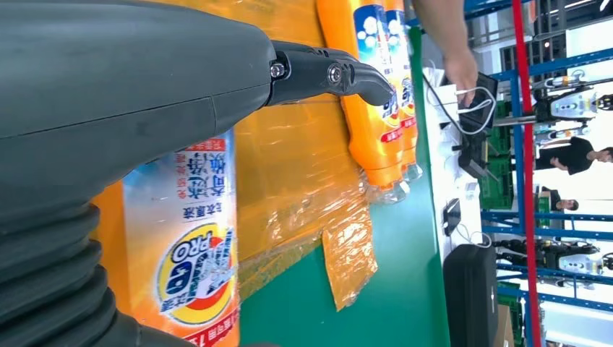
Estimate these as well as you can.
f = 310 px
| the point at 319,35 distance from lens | 15.4 in |
